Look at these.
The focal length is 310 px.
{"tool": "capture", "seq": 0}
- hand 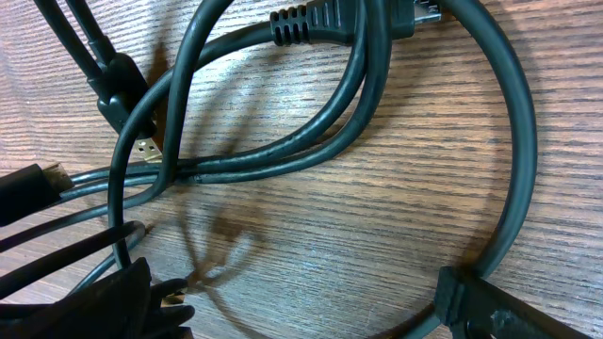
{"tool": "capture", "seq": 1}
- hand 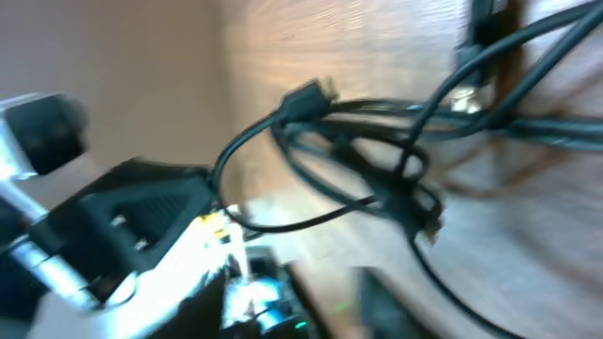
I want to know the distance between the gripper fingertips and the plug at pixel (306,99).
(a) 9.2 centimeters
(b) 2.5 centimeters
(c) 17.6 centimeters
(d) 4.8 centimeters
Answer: a
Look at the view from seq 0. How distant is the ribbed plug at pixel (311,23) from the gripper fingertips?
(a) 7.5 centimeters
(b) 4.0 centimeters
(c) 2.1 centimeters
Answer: a
